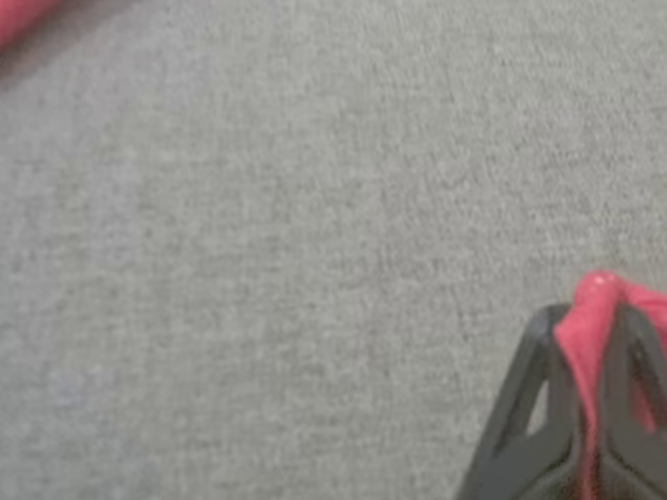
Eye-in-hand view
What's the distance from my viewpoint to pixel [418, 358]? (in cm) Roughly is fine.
13
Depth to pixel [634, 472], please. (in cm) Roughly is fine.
7
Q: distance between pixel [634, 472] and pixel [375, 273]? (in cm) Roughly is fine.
7
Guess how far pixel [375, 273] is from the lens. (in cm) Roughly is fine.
14
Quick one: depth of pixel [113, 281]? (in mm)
145
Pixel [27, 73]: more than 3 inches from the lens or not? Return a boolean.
true
